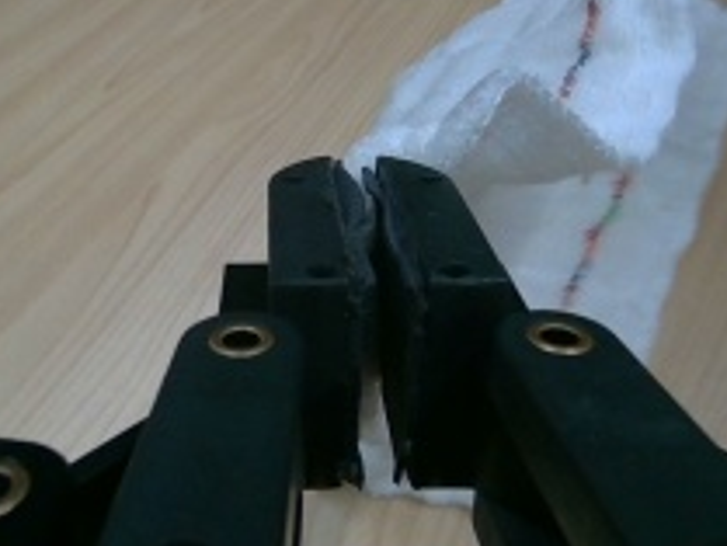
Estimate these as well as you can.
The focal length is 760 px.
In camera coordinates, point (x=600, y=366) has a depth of 74 mm.
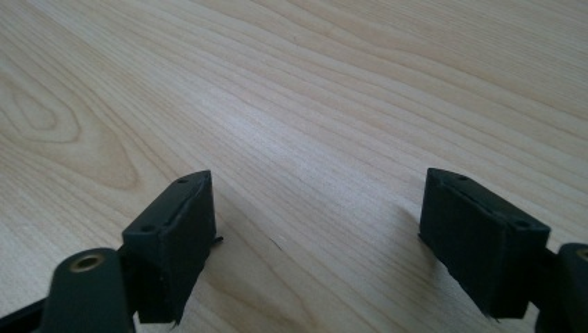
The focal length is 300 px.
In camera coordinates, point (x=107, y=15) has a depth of 166 mm.
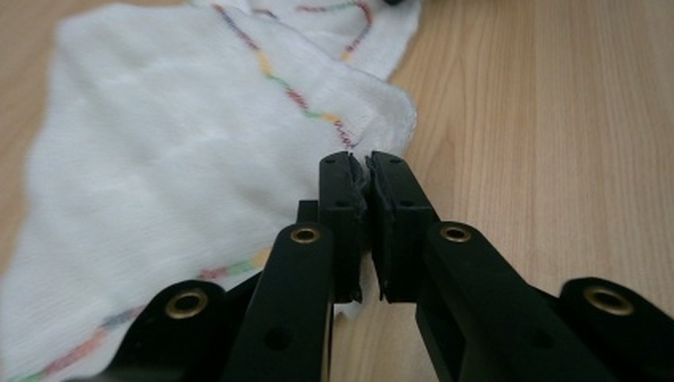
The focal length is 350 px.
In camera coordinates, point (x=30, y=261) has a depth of 135 mm.
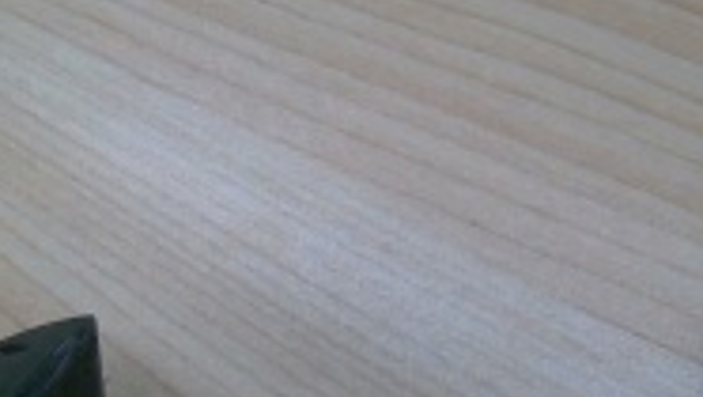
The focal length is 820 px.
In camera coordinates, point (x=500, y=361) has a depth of 108 mm.
